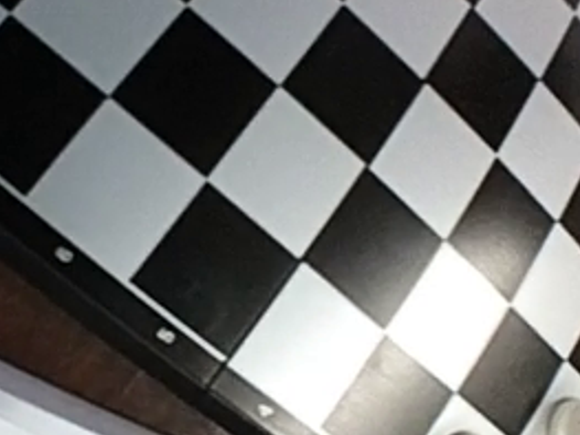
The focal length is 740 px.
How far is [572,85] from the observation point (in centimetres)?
23.2

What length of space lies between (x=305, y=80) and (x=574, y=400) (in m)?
0.135

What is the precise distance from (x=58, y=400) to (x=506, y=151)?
0.478 feet

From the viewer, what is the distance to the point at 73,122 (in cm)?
16.9

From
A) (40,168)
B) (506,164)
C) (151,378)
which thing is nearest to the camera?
(40,168)

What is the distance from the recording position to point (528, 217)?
0.222 meters

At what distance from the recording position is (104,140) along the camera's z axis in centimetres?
17.2

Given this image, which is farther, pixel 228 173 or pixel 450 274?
pixel 450 274

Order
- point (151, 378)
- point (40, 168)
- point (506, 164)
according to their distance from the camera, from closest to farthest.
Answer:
1. point (40, 168)
2. point (151, 378)
3. point (506, 164)

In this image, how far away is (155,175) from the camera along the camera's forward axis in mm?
177

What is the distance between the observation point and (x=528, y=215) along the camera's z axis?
222 millimetres

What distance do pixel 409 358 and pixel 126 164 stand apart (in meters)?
0.094

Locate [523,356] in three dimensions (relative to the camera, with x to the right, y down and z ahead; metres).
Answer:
(0.073, 0.043, 0.221)

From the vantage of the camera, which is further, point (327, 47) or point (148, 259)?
point (327, 47)

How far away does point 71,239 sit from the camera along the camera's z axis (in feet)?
0.554

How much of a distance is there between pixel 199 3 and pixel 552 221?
0.418 feet

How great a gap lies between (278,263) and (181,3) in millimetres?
71

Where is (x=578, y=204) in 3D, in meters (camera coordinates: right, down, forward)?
(0.094, -0.004, 0.231)

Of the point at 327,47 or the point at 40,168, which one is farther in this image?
the point at 327,47

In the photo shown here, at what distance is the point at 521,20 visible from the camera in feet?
0.736

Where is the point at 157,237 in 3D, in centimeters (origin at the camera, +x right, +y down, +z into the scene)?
(-3.2, 0.5, 17.7)

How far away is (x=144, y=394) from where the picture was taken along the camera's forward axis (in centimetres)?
19.1

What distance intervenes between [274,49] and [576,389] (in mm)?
146
